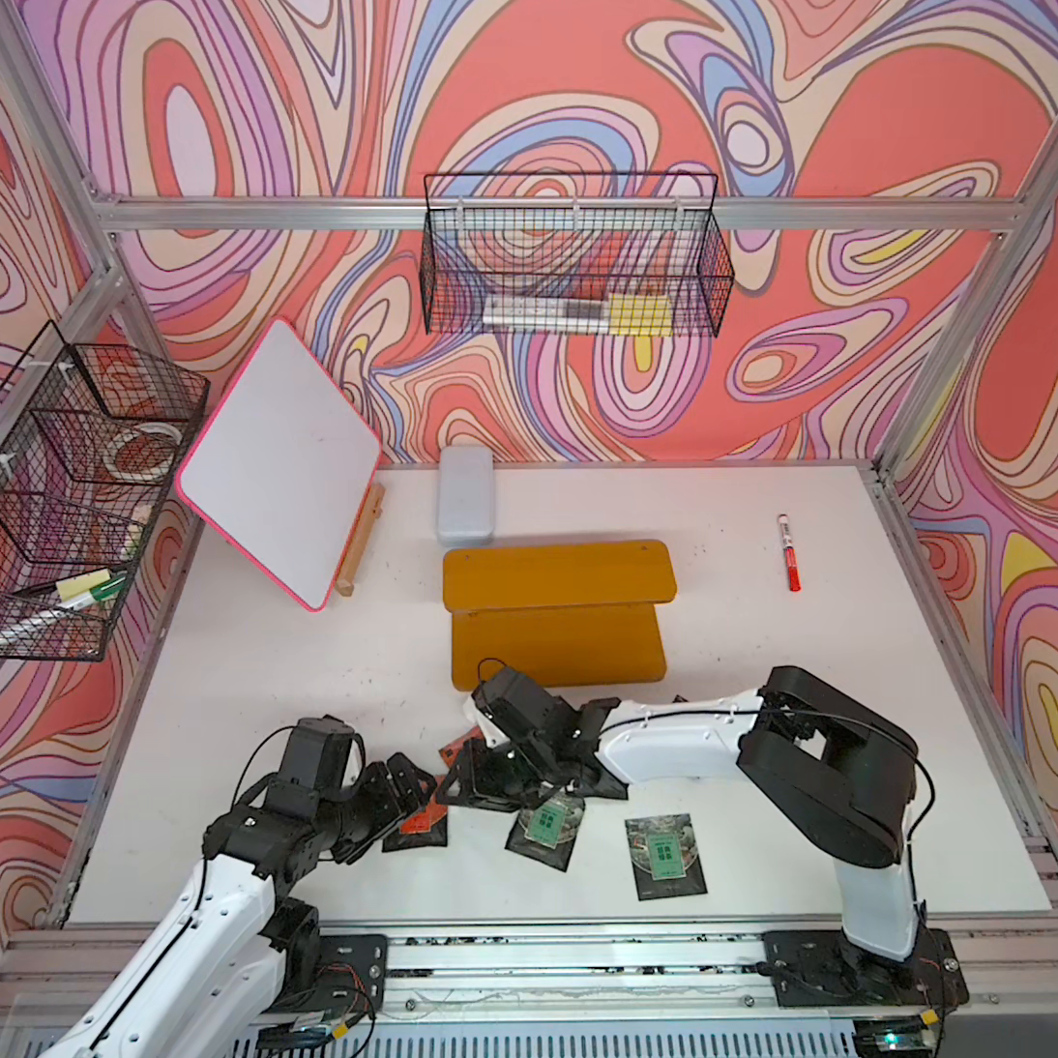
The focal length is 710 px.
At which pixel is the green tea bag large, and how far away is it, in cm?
(664, 859), 82.1 cm
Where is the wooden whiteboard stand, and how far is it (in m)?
(372, 511), 1.090 m
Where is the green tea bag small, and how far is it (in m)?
(546, 834), 0.836 m
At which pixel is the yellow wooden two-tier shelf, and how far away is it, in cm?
(568, 614), 102.7 cm
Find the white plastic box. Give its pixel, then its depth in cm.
(465, 471), 119.5 cm
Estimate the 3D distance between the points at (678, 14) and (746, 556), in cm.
71.1
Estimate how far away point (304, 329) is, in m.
1.06
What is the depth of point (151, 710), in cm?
95.3
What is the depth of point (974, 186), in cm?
90.6
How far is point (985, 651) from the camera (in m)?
1.02
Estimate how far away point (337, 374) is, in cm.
112.1
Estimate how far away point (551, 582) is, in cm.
89.8
